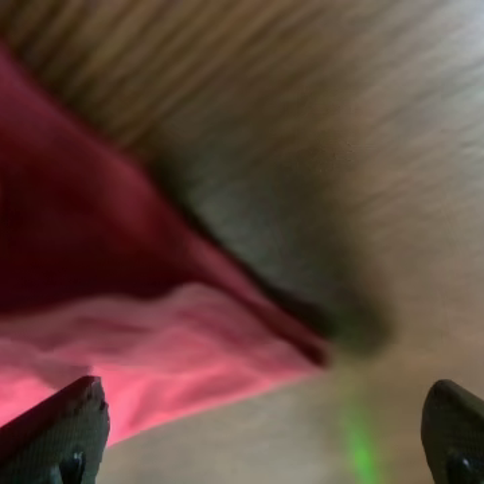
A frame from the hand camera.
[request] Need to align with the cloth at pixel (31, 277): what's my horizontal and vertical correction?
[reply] To face the cloth head-on, the hand should translate 0.042 m to the left and 0.032 m up.
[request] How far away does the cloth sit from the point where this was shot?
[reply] The distance from the camera to the cloth is 0.079 m.
